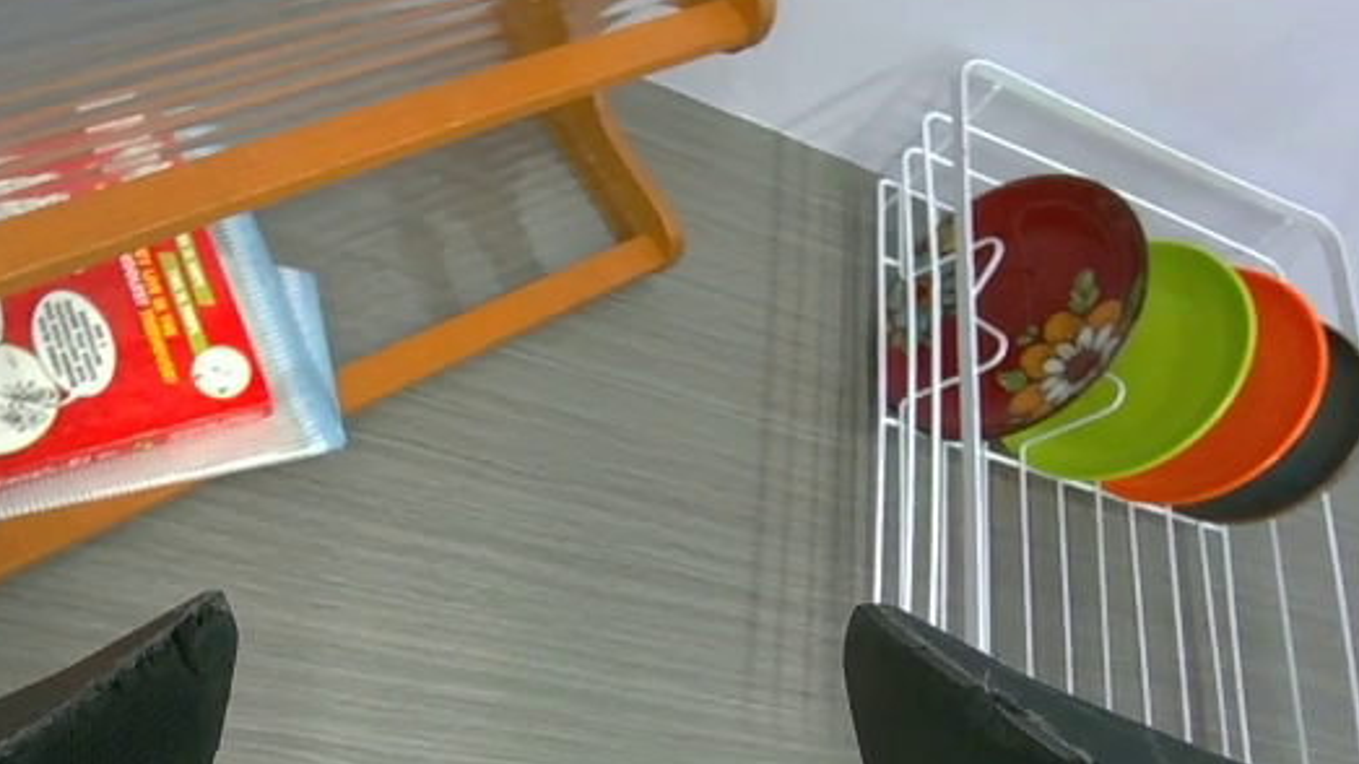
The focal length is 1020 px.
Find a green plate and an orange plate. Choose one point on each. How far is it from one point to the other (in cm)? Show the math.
Green plate: at (1183, 365), depth: about 55.6 cm
Orange plate: at (1271, 414), depth: about 55.5 cm
Difference across the image: about 5.6 cm
Depth difference = 55.6 - 55.5 = 0.1 cm
Distance = sqrt(difference across the image^2 + depth difference^2) = sqrt(5.6^2 + 0.1^2) = 5.6 cm
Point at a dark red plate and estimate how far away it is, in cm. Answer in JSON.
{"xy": [1064, 297], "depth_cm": 53.3}
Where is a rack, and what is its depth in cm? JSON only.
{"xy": [1248, 637], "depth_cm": 66.8}
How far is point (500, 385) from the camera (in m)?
0.519
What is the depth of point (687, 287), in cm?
58.4
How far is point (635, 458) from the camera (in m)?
0.536
